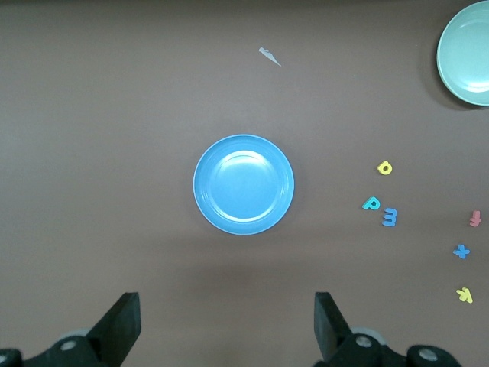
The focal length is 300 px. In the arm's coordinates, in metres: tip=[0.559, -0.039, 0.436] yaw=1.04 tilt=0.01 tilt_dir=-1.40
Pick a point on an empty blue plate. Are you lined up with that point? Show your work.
Empty blue plate: pixel (243, 185)
Going straight down, the gripper lands at: (243, 197)
Offset right in the picture ≈ 0.000 m
Offset up in the picture ≈ 0.024 m
Picture right, in the arm's axes = (cos(yaw), sin(yaw)) = (cos(1.04), sin(1.04)) = (0.506, 0.862)
Picture up, in the arm's axes = (-sin(yaw), cos(yaw)) = (-0.862, 0.506)
Move = offset right · picture right + offset up · picture up = 0.000 · (0.506, 0.862) + 0.024 · (-0.862, 0.506) = (-0.021, 0.012) m
Target = tip + move = (0.559, -0.039) + (-0.021, 0.012) = (0.538, -0.027) m
Length of the move = √((-0.021)² + 0.012²) = 0.024 m
Lined up (within 0.02 m)? 0.024 ≥ 0.02, so no
